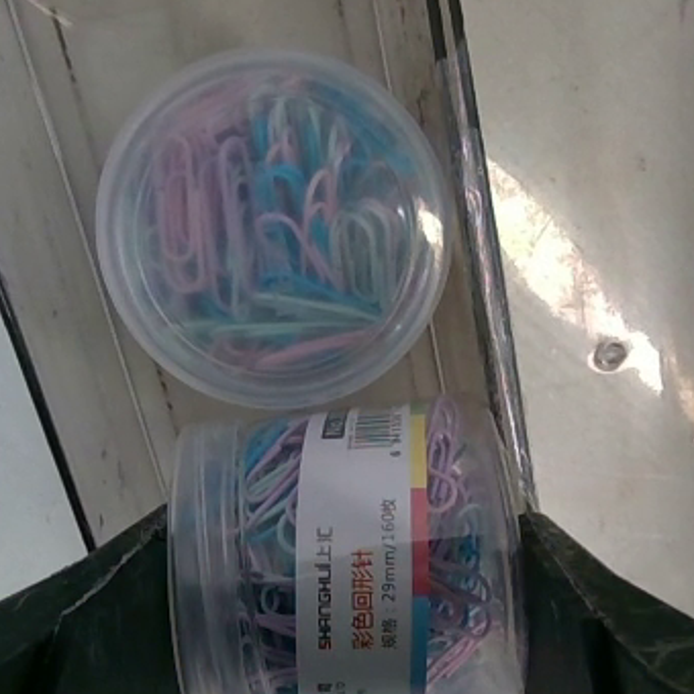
Can you tell me the distance from the gripper's fingers to the jar seen at <345, 541>? (Unit: centimeters)
=> 2.8
